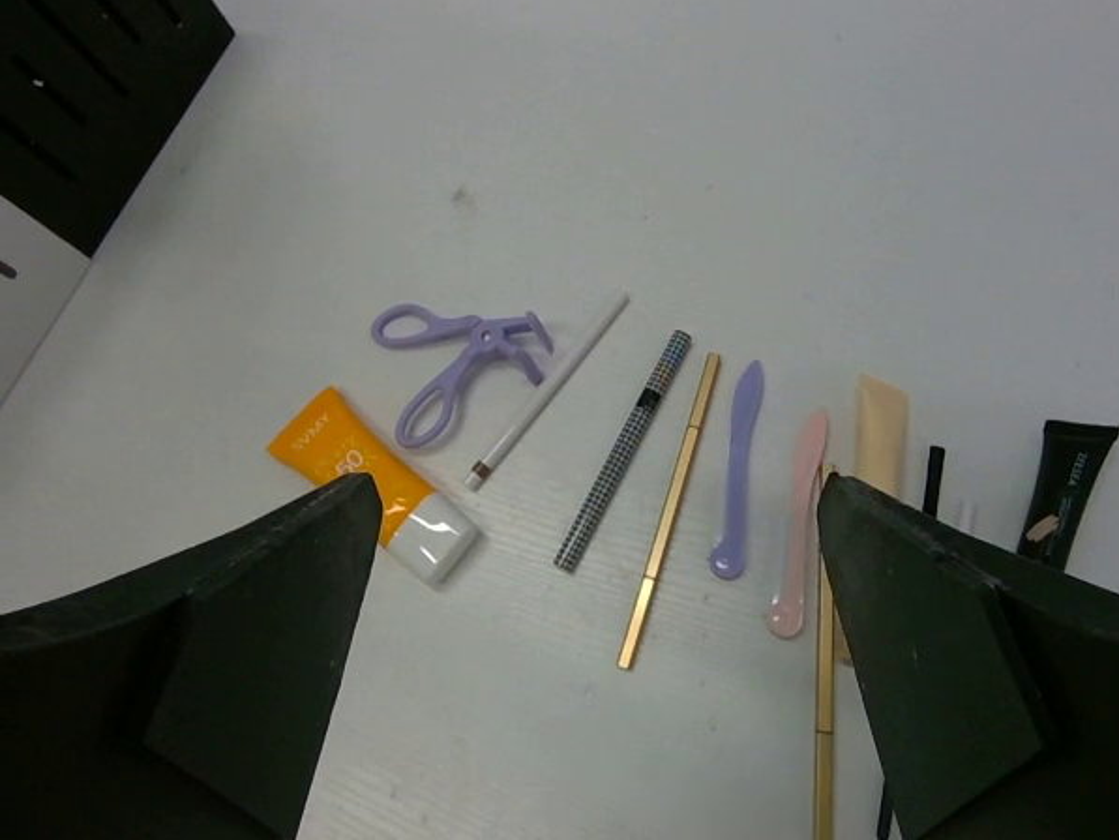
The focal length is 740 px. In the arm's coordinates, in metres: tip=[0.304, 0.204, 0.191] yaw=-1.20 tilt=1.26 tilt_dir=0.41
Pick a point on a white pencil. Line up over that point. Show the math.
White pencil: at (552, 385)
Spot straight below the gripper: (655, 604)
Gap right in the picture ≈ -0.047 m
Gap up in the picture ≈ 0.105 m
Picture right, in the arm's axes = (cos(yaw), sin(yaw)) = (cos(-1.20), sin(-1.20)) = (0.362, -0.932)
Picture up, in the arm's axes = (-sin(yaw), cos(yaw)) = (0.932, 0.362)
Move = gap right * picture right + gap up * picture up = -0.047 * (0.362, -0.932) + 0.105 * (0.932, 0.362) = (0.081, 0.082) m
New position = tip + move = (0.304, 0.204) + (0.081, 0.082) = (0.385, 0.286) m
Distance to move = sqrt(0.081^2 + 0.082^2) = 0.115 m
Lined up before moving (within 0.02 m)? 0.115 >= 0.02, so no
